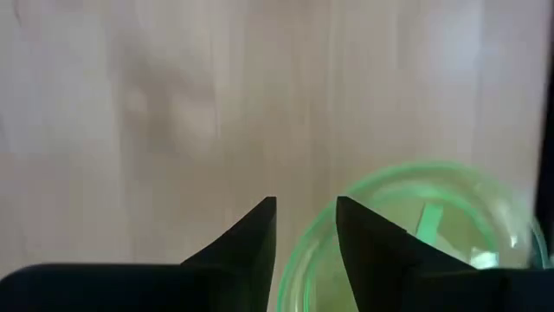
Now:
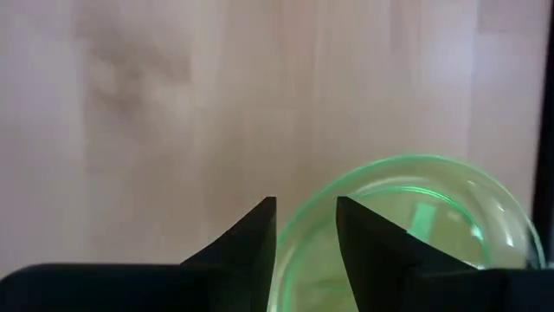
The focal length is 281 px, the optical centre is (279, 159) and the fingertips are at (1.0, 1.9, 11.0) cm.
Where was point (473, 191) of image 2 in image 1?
[479, 194]
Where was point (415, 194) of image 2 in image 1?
[424, 197]
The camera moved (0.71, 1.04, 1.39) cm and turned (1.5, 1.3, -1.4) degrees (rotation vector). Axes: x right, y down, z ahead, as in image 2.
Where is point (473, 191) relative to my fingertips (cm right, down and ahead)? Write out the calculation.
Match in image 1: (479, 194)
Lens distortion: small
Corrected for the turn = (479, 194) rotated by (-1.5, -1.3, 1.4) degrees = (469, 206)
Disparity in y = 206 − 191 = 15 px
Pixels from centre = 206 − 159 = 47 px
Depth = (focal length × move down − pixels from centre × move ahead) ÷ disparity = (281 × 1.04 − 47 × 1.39) ÷ 15 = (292.24 − 65.33) ÷ 15 = 226.91 ÷ 15 = 15.1 cm
Right of the camera ≈ 10.6 cm
Down from the camera ≈ 1.8 cm
Offset = (right, down, depth) − fingertips = (10.6, 1.8, 15.1) − (1.0, 1.9, 11.0) = (9.6, -0.1, 4.1) cm
Between the fingers? no
